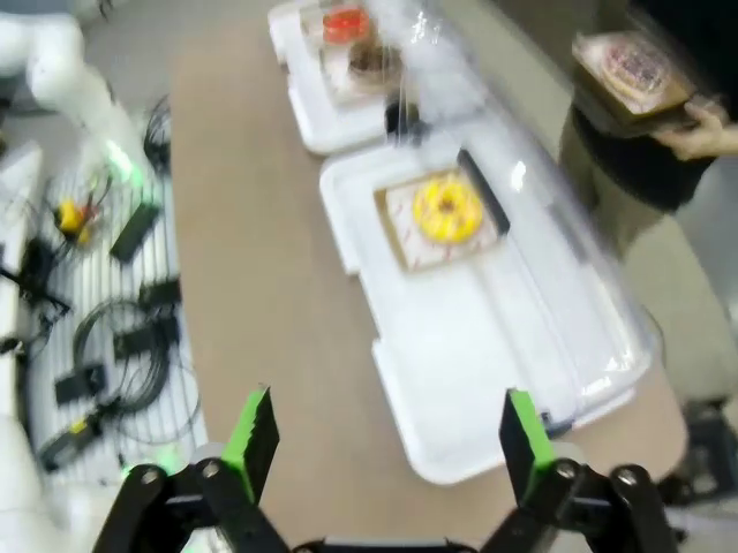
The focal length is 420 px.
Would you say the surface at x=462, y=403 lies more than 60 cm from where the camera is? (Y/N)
N
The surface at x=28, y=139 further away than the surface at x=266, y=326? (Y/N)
Y
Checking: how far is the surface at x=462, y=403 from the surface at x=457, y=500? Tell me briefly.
11.6 cm or so.
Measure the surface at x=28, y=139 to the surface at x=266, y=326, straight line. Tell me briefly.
313.5 cm
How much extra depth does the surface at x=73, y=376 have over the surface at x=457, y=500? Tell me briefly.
About 24.4 cm further away.
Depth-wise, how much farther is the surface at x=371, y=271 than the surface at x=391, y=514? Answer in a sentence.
Depth difference is 11.3 cm.
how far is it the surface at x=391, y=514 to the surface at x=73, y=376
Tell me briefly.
approx 67.3 cm
